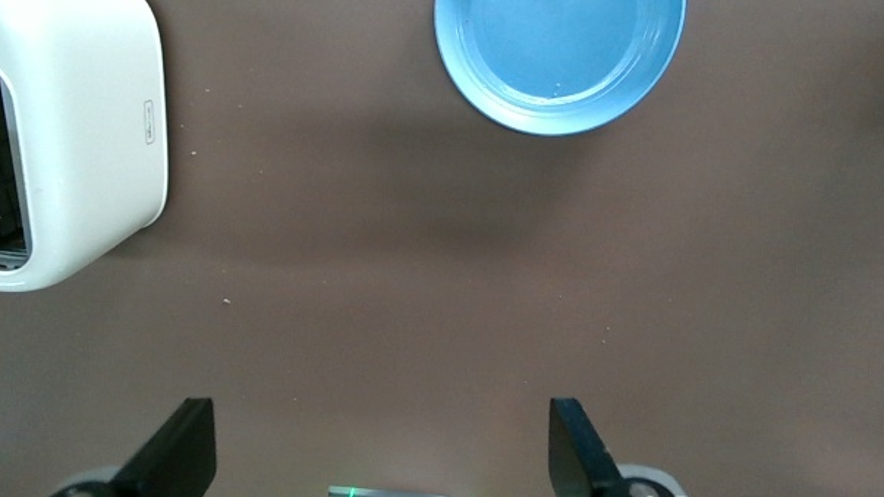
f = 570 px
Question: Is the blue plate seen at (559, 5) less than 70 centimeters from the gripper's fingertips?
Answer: Yes

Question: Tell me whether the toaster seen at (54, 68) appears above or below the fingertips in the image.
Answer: In the image, the toaster seen at (54, 68) is above the fingertips.

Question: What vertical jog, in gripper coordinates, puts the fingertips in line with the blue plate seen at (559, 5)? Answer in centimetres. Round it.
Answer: In the gripper's frame, the vertical correction needed to align with the blue plate seen at (559, 5) is 19 centimeters up.

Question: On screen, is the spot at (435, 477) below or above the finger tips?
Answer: The spot at (435, 477) appears below the finger tips in the photo.

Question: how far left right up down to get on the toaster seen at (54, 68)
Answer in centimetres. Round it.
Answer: 23 centimeters to the left and 13 centimeters up in the end effector's frame.

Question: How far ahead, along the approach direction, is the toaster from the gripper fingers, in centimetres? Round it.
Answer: 21 centimeters forward.

